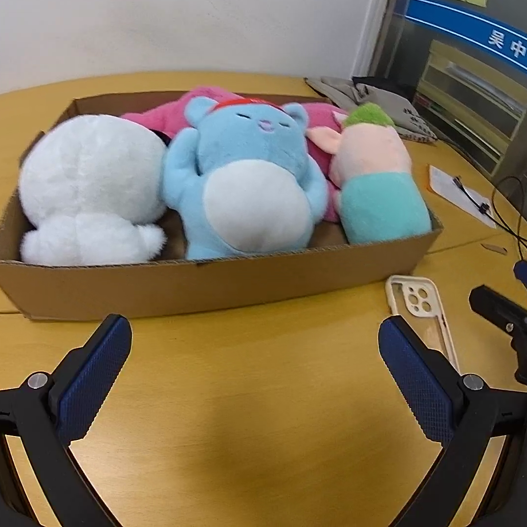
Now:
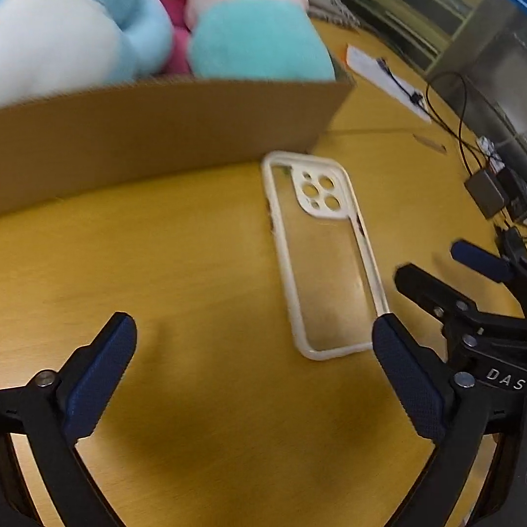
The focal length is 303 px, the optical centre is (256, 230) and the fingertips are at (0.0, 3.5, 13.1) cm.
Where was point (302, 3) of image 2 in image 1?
[409, 170]
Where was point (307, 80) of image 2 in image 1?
[417, 234]
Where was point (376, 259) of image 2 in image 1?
[454, 343]
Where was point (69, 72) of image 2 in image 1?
[288, 230]
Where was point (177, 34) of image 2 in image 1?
[329, 189]
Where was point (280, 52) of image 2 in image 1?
[401, 216]
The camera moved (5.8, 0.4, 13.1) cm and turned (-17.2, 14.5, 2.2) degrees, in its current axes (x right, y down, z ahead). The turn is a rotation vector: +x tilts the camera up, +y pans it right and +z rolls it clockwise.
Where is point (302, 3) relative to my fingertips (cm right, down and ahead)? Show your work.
Same point in image 1: (409, 170)
Lens distortion: too large to triangulate
Depth: about 18.3 cm
Right of the camera: about 3.6 cm
Down from the camera: about -17.5 cm
Offset = (right, down, depth) - fingertips = (3.6, -17.5, 18.3) - (0.0, 3.5, 13.1) = (3.6, -21.0, 5.2) cm
Is that point where the fingertips would close? no
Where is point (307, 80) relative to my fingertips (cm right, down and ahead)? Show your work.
Same point in image 1: (417, 234)
Lens distortion: too large to triangulate
Depth: about 15.9 cm
Right of the camera: about 3.0 cm
Down from the camera: about -8.7 cm
Offset = (right, down, depth) - fingertips = (3.0, -8.7, 15.9) - (0.0, 3.5, 13.1) = (3.0, -12.2, 2.8) cm
Is that point where the fingertips would close? no
